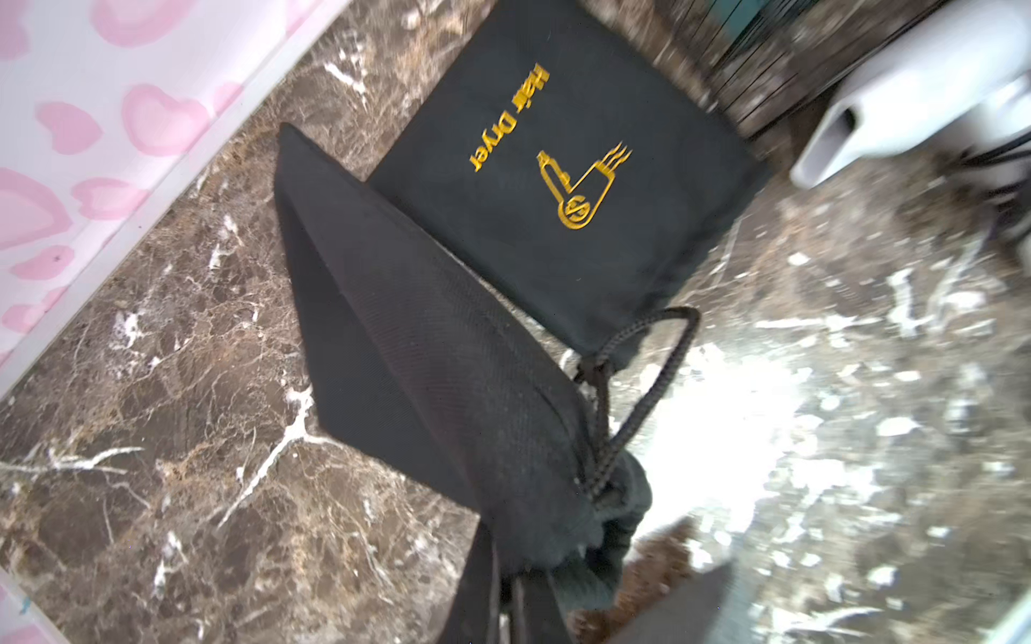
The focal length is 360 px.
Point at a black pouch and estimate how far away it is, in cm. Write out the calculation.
Position in the image: (556, 162)
Opposite edges: (446, 73), (693, 269)
Size in pixels = √((693 − 446)² + (269 − 73)²) = 315 px
True size ≈ 24.1 cm
Distance from the camera = focal length × true size / size in pixels = 360 × 24.1 / 315 = 27.5 cm
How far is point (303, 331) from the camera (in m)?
0.285
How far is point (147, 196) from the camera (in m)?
0.311
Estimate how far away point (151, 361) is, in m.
0.299
